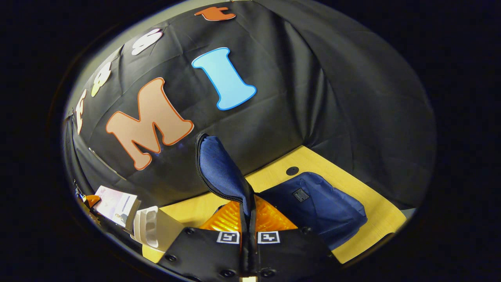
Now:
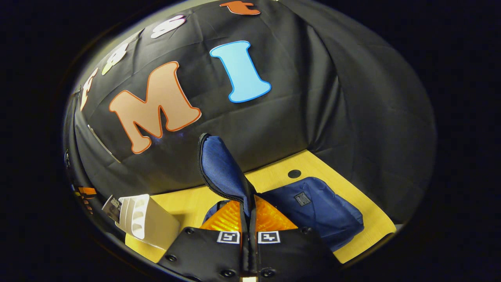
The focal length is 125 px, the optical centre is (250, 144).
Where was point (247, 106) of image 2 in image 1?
[236, 111]
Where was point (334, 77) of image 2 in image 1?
[318, 70]
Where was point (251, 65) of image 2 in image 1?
[234, 71]
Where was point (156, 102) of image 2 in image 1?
[149, 120]
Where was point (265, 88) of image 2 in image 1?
[250, 91]
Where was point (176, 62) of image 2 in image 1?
[161, 78]
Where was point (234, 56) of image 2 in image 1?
[215, 64]
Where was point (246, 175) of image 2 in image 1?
[247, 177]
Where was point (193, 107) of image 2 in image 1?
[185, 120]
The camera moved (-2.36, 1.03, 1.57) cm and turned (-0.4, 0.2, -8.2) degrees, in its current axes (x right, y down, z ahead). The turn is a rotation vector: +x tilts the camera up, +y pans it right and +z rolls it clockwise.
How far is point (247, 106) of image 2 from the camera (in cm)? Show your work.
Same point in image 1: (236, 111)
Lens distortion: too large to triangulate
Depth by eye: about 44.0 cm
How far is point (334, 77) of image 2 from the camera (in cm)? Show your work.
Same point in image 1: (318, 70)
Lens distortion: too large to triangulate
Depth by eye: about 41.3 cm
